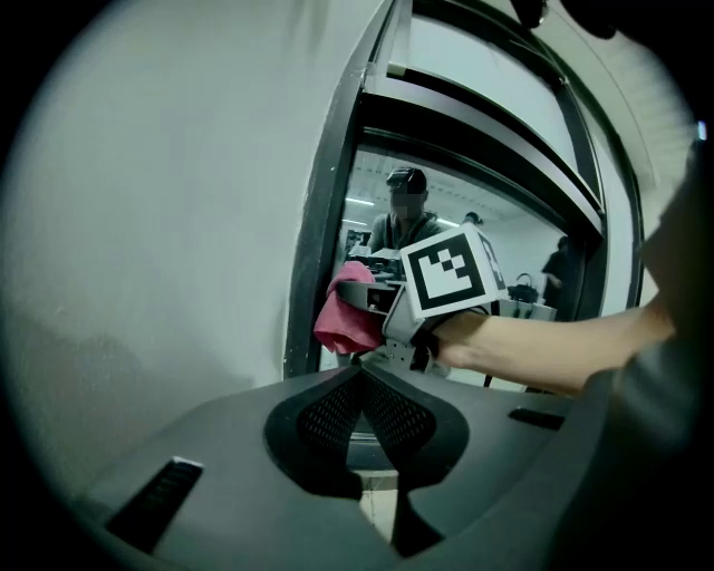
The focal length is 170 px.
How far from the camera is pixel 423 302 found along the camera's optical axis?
12.4cm

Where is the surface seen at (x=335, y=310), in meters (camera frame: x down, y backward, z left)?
(0.037, -0.218, 0.032)

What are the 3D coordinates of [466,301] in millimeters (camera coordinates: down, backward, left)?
(13, -104, -74)

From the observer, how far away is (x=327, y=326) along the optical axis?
0.21 m

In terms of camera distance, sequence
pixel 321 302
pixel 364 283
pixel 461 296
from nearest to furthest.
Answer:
pixel 461 296
pixel 364 283
pixel 321 302

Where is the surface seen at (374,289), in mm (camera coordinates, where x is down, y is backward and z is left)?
(7, -177, -16)

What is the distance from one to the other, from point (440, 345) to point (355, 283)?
0.374 ft

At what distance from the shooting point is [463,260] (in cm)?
10.9

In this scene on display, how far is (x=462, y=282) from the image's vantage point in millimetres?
108

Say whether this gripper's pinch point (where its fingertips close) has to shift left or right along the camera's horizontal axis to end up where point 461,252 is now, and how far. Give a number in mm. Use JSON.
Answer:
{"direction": "right", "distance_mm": 66}

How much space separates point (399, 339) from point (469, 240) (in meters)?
0.10

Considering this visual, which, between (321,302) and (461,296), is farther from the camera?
(321,302)

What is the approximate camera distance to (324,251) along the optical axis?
0.21 meters

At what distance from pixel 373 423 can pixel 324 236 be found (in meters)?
0.19

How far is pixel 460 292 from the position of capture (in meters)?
0.11

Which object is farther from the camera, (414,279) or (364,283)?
(364,283)

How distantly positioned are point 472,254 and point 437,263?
26mm

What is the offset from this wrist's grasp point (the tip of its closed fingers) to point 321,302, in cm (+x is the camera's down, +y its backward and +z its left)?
(-2.4, -13.1, 6.3)

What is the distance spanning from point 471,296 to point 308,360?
0.714 feet

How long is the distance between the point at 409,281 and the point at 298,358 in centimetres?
18.7

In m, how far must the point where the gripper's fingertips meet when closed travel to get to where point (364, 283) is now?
0.09

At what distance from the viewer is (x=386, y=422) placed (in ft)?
0.26

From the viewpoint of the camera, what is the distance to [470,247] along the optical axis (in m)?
0.11

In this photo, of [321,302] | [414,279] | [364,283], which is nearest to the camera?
[414,279]

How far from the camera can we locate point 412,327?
0.14m
